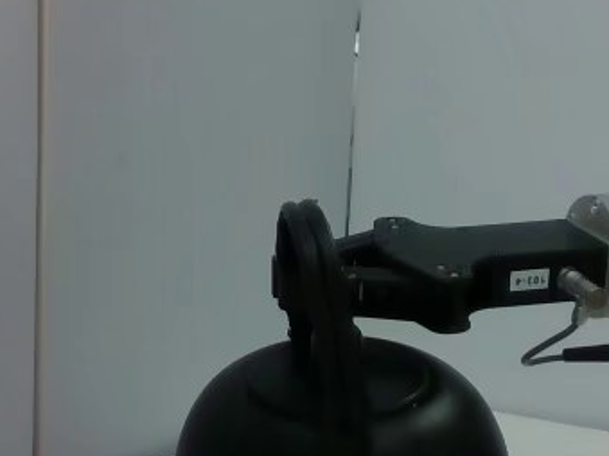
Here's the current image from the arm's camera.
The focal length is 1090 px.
Input: what is distance of the surface at (15, 131) to the camera
No need to be exact.
Output: 62 centimeters
Input: Of the surface at (259, 271) and the surface at (61, 92), which sits deeper in the scene?
Output: the surface at (259, 271)
Input: In this picture, how far from the camera is the surface at (469, 106)? No need to be exact.
Output: 95 centimeters
Input: How much larger is the depth of the surface at (532, 148) than that of the surface at (191, 304)? No need to be exact.
Output: 14 centimeters
